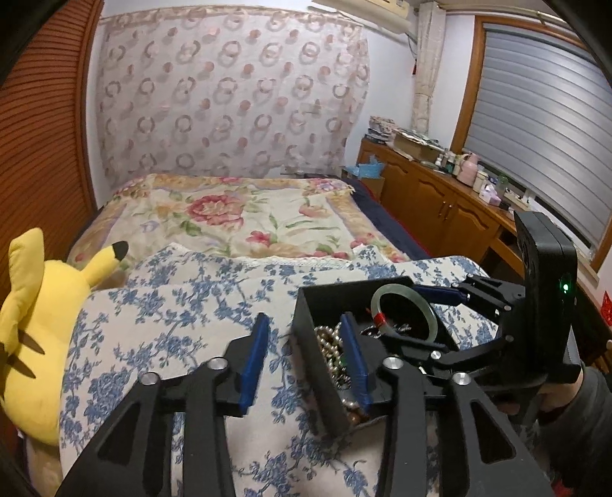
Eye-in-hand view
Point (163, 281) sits fifty centimetres from the camera.
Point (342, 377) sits nineteen centimetres from the camera.
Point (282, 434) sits fifteen centimetres from the camera.
